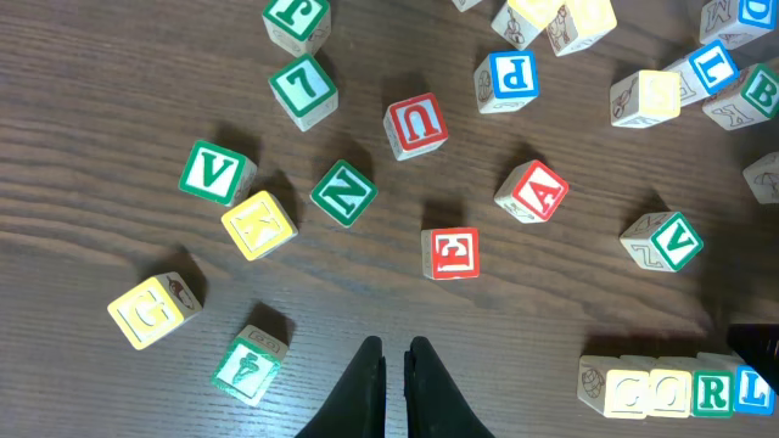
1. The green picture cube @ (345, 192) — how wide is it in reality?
About 3.0 centimetres
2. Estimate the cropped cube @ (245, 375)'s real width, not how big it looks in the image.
About 2.9 centimetres
